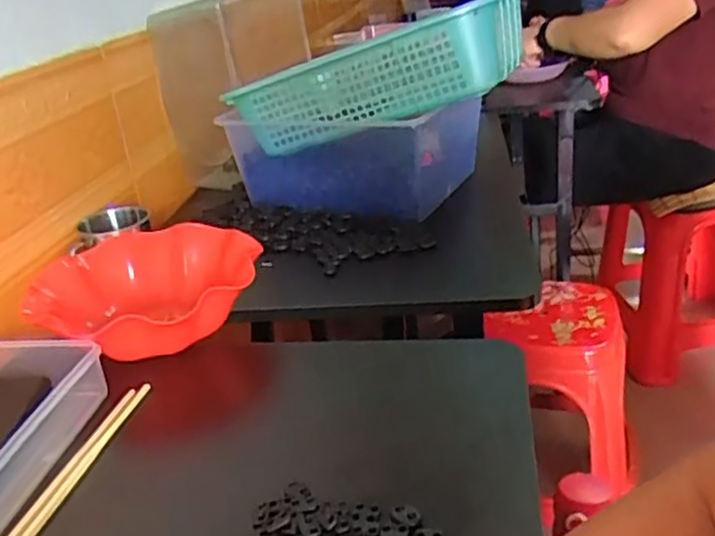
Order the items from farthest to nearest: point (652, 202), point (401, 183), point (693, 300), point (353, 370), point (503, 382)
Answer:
point (693, 300), point (652, 202), point (401, 183), point (353, 370), point (503, 382)

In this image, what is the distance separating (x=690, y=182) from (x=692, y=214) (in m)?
0.181

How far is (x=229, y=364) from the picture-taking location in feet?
2.200

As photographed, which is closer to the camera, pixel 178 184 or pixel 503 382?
pixel 503 382

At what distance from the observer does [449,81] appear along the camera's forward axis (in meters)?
0.802

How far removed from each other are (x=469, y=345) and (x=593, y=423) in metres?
0.717

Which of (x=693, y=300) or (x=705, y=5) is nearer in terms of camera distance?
(x=705, y=5)

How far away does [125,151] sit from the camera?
39.86 inches

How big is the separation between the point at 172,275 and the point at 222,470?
24.8 cm

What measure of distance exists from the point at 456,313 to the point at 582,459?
101.8cm

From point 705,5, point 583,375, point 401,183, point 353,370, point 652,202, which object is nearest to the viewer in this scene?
point 353,370

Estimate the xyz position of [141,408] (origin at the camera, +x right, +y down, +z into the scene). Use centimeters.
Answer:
(-18.8, 12.2, 63.2)

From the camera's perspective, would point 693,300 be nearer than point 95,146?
No

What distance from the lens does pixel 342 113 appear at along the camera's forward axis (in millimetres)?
880

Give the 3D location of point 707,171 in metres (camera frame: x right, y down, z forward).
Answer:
(0.862, -0.237, 1.806)

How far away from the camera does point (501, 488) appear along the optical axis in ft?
1.618

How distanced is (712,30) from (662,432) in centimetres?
93.5

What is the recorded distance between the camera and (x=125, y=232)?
81.8 centimetres

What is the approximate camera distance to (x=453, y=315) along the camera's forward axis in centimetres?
73.1

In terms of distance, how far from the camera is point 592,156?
5.275 ft

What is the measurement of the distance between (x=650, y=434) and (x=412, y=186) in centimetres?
120.1

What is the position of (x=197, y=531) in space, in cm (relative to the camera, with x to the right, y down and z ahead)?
(-13.4, 22.1, 60.9)

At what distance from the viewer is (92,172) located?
95.8cm
